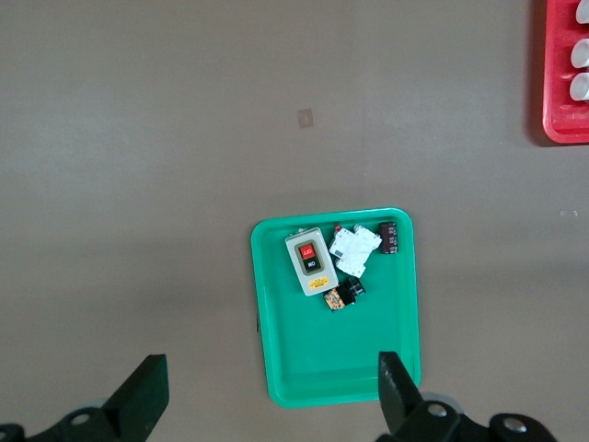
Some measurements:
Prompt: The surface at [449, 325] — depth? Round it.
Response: 63cm.

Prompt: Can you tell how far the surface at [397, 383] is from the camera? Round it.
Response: 12cm.

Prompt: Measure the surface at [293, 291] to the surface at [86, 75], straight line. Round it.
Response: 48cm.

